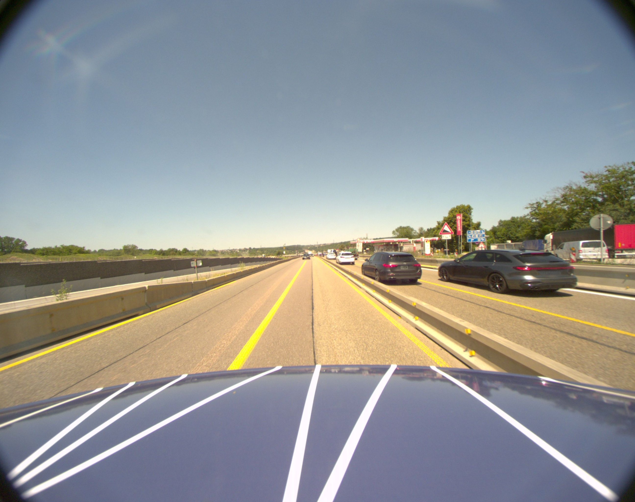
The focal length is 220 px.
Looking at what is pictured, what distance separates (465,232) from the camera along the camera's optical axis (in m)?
47.2

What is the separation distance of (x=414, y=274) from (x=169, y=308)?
892 cm

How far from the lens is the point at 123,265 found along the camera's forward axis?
44135 millimetres

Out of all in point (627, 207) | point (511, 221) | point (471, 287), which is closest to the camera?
point (471, 287)

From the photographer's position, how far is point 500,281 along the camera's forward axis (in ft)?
23.6

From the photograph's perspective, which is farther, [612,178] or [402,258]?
[612,178]

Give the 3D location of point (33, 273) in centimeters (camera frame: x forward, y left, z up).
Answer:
(3025, 3866, -273)

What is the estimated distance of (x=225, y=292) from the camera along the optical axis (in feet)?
34.0

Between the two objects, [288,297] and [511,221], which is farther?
[511,221]

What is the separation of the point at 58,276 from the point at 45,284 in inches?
83.8

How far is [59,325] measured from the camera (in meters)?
4.60

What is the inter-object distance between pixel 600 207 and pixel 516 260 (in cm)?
4748

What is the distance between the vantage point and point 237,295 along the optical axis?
934cm

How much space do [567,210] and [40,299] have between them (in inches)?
2991

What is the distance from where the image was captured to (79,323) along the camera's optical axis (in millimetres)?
4965

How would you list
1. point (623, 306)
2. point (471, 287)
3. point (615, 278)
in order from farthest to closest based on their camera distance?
point (471, 287), point (615, 278), point (623, 306)

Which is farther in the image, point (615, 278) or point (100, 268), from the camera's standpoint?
point (100, 268)

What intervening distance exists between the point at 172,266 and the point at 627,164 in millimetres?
93017

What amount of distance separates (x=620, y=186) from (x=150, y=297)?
198 ft

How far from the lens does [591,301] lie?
635 centimetres

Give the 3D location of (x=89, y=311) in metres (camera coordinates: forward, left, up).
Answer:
(5.19, 5.34, -1.34)

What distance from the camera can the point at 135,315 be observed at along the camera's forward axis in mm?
6305

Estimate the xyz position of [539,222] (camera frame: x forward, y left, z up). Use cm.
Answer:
(4767, -4714, 650)
